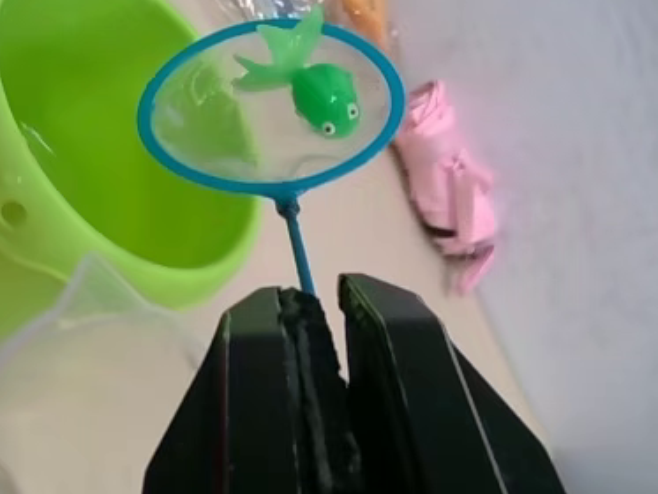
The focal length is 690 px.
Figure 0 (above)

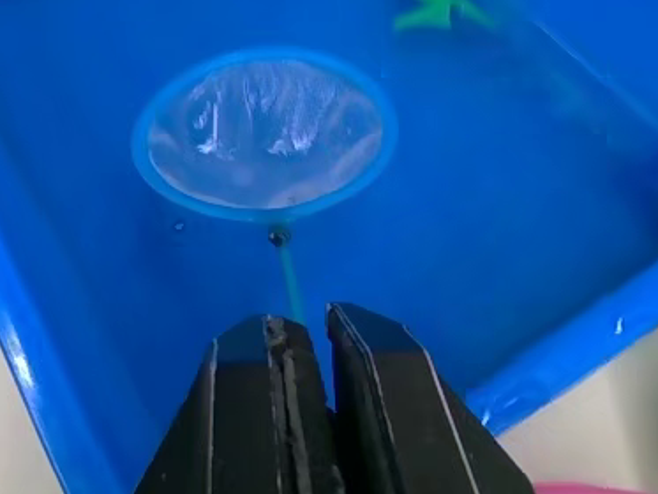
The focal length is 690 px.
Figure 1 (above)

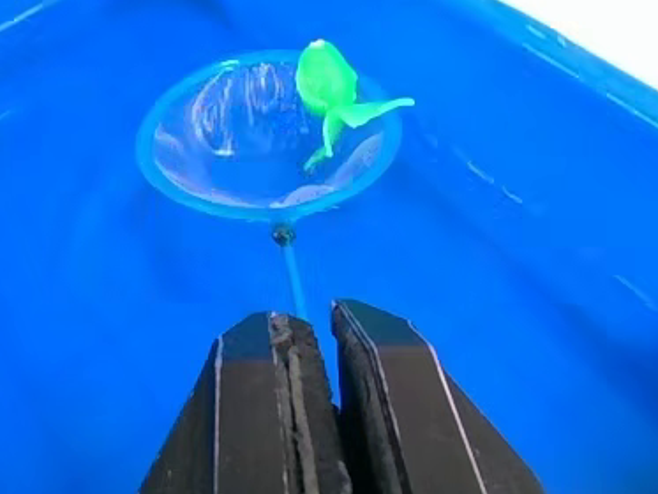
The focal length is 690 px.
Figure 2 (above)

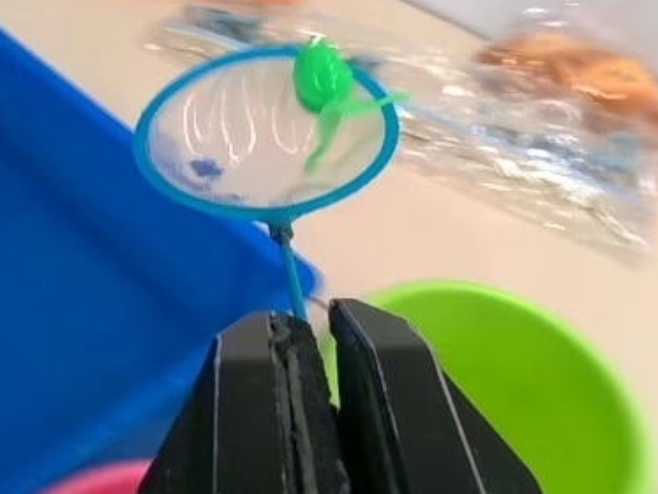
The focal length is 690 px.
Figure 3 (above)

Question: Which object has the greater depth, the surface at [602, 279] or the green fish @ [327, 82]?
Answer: The surface at [602, 279].

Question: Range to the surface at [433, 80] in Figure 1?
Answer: Approx. 22.8 cm.

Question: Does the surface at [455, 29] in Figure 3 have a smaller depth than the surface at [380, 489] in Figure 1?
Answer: Nope.

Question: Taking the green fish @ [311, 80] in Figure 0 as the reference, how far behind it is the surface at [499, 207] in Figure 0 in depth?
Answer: Approx. 46.9 cm.

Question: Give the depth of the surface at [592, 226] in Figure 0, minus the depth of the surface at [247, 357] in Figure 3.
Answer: 56.8 cm.

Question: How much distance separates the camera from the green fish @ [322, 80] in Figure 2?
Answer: Approx. 17.5 cm.

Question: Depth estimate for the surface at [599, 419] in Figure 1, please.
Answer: Approx. 18.9 cm.

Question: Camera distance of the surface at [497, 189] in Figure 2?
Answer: Approx. 20.4 cm.

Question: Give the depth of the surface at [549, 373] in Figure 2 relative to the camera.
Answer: Approx. 18.2 cm.

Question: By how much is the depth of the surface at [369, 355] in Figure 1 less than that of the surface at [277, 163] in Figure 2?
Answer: 11.2 cm.

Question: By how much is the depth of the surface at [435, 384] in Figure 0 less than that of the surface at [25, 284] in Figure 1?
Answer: 8.3 cm.

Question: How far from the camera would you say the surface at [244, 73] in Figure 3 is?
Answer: Approx. 20.3 cm.

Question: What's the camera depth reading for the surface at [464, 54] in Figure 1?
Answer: Approx. 23.2 cm.

